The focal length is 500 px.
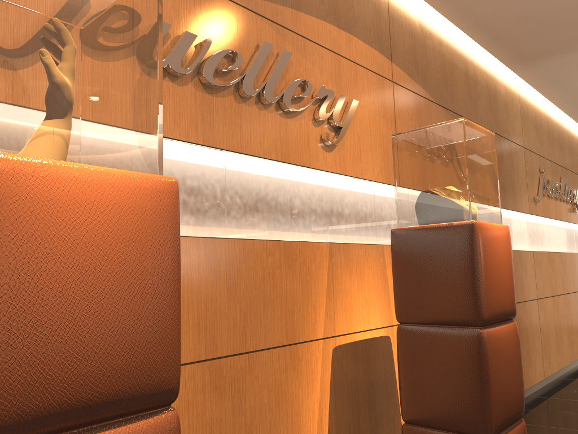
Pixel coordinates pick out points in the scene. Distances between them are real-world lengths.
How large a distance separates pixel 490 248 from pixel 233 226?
1208 millimetres

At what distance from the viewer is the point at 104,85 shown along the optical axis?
1.03 m

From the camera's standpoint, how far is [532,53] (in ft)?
15.8

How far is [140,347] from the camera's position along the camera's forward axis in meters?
0.98

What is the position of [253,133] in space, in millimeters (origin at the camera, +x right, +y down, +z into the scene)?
(-174, -407, 2433)

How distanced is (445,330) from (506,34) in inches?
125

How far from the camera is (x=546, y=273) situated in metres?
5.68

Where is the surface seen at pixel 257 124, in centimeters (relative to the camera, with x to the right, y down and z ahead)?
(-16, -46, 246)

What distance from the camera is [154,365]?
100cm

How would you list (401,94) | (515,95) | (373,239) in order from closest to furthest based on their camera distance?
1. (373,239)
2. (401,94)
3. (515,95)

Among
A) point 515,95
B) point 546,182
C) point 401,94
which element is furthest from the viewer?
point 546,182

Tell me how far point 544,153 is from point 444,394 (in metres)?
4.79

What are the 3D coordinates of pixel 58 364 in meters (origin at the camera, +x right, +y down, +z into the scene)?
(-0.40, 0.25, 0.86)

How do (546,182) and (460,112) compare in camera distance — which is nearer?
(460,112)

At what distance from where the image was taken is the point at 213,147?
88.3 inches

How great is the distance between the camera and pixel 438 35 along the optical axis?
4166 mm

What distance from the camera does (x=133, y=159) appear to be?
1059 mm

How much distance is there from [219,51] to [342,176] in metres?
1.06

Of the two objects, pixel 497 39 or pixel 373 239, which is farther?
pixel 497 39

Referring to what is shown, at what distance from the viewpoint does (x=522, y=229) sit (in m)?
5.25

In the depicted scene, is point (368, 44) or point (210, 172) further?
point (368, 44)

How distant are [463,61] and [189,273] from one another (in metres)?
3.55

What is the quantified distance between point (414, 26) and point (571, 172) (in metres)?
4.48
